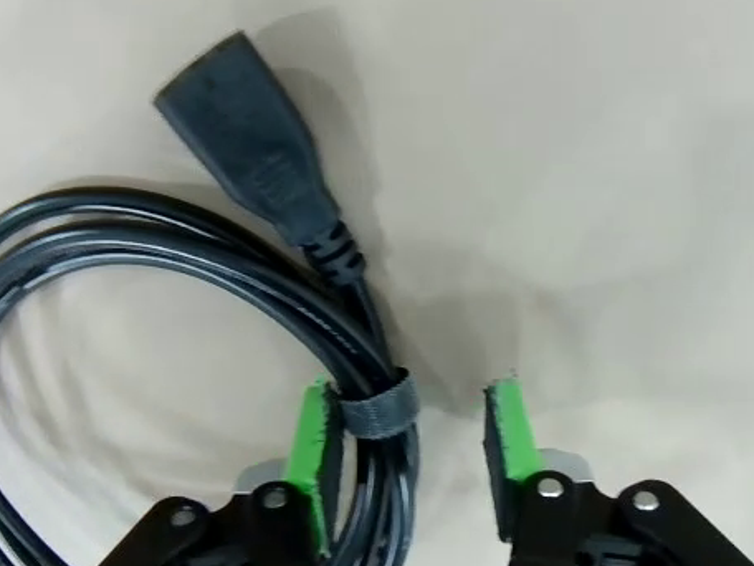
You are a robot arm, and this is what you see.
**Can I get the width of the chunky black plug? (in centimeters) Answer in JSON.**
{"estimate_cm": 2.1}

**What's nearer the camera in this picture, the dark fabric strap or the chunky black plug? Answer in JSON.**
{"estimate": "chunky black plug"}

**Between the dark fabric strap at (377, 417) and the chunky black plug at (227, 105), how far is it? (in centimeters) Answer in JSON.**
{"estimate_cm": 7.9}

